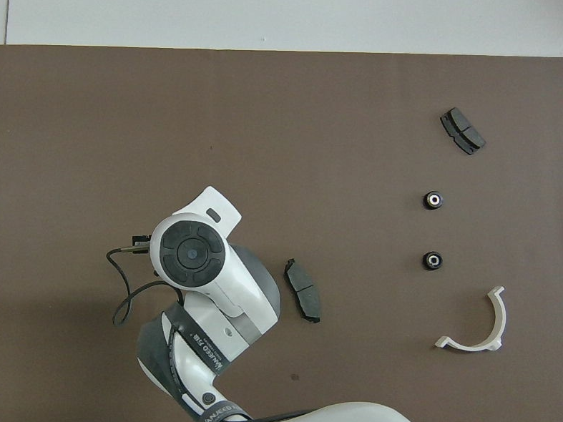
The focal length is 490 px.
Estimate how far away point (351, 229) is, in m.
0.885
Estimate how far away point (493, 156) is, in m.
0.900
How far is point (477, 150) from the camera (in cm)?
90.1
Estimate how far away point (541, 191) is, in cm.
89.3
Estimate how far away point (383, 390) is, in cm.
85.0
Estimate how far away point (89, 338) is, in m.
0.853
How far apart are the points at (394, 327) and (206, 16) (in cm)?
67.7
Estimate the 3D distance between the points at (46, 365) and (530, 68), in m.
1.047
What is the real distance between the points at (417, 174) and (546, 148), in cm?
24.7
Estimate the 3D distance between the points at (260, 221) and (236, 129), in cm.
17.9
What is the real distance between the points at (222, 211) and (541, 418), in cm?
68.1
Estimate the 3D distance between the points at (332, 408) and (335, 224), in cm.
49.7
